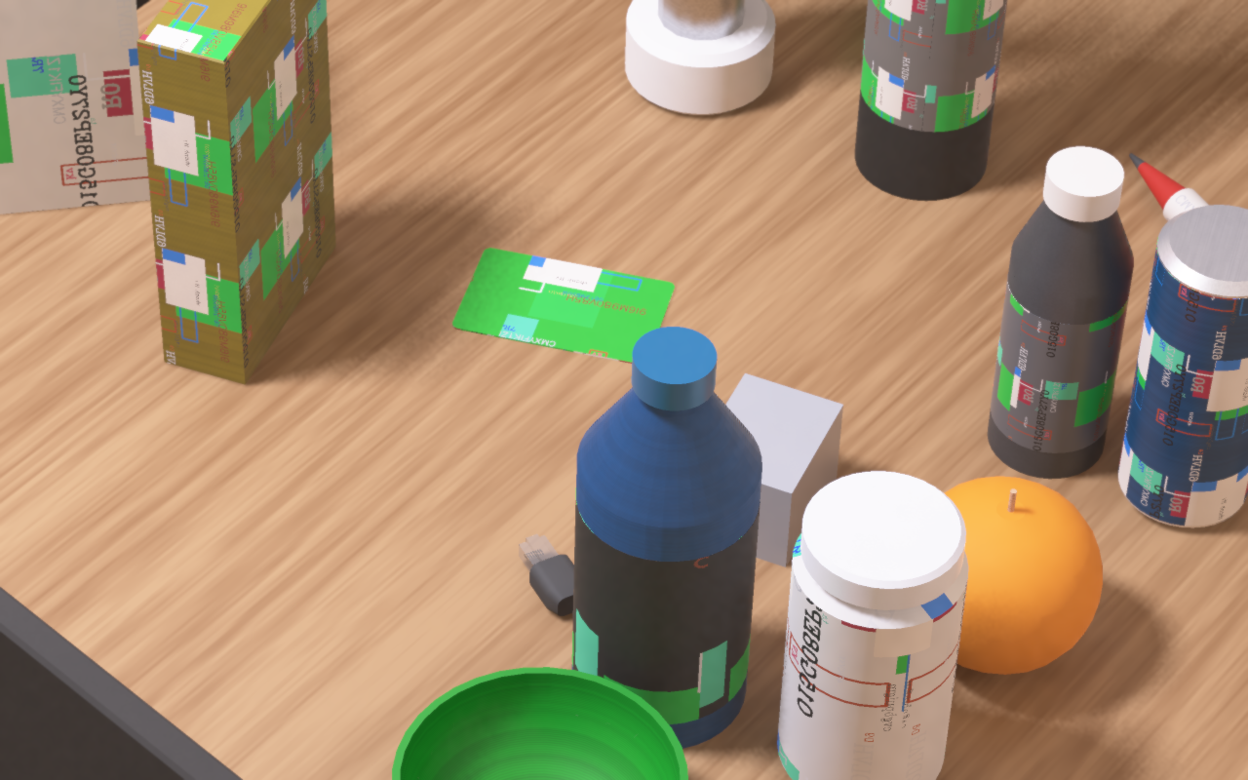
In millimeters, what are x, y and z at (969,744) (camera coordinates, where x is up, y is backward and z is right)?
(-135, -1375, 132)

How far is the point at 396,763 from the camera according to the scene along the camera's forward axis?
1.305 metres

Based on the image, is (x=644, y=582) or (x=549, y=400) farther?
(x=549, y=400)

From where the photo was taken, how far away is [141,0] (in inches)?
79.87

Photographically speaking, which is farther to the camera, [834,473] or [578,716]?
[834,473]

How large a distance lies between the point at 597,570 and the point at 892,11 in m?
0.345

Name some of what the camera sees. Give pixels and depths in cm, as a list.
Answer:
- can (1192, 374): 140.0 cm

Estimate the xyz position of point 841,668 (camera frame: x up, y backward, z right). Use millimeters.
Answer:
(-100, -1292, 78)

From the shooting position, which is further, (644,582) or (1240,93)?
(1240,93)

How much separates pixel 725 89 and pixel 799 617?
0.402 meters

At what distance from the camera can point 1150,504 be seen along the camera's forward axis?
1.455 m

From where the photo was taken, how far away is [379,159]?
63.67 inches

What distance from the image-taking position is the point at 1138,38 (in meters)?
1.695

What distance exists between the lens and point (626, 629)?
132.6 cm

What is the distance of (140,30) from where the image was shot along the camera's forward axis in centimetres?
168.0

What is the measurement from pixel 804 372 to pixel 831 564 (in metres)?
0.263

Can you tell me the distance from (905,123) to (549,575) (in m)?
0.293

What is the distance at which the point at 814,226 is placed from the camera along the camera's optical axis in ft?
5.221
